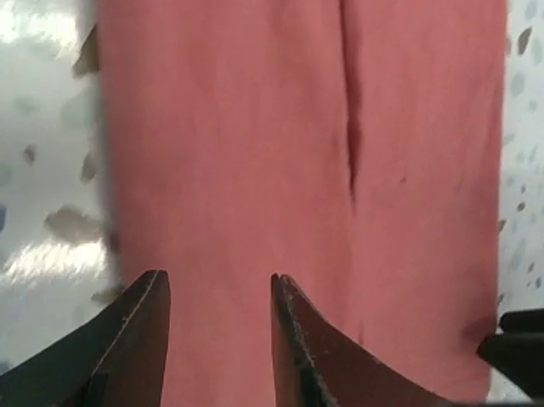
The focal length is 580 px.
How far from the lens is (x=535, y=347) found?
1.020ft

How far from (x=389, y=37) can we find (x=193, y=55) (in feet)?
0.36

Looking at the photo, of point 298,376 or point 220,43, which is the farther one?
point 220,43

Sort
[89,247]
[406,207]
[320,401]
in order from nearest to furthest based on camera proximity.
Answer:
[320,401] → [89,247] → [406,207]

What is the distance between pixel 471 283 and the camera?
0.35m

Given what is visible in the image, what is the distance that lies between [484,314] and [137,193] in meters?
0.25

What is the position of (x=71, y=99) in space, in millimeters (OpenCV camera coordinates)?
(-64, -33, 181)

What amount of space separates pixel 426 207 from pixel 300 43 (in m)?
0.12

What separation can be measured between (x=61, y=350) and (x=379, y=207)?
0.21 m

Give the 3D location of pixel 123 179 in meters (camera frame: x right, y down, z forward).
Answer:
(-0.051, -0.008, 0.195)

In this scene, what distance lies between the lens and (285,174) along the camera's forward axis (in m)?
0.24

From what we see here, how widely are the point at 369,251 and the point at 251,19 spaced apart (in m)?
0.13

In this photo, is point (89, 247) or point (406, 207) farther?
point (406, 207)

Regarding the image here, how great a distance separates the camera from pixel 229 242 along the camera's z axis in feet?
0.75

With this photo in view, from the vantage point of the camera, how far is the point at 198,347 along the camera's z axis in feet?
0.74

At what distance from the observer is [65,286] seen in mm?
190

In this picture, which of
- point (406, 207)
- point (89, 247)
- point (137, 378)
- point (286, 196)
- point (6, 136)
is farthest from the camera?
point (406, 207)

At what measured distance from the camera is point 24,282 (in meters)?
0.18

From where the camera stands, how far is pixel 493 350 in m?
0.33

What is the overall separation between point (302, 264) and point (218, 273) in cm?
4.2

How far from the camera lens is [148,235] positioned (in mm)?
205

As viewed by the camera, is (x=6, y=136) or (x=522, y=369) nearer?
(x=6, y=136)

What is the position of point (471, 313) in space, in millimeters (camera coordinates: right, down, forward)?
(119, 66, 351)
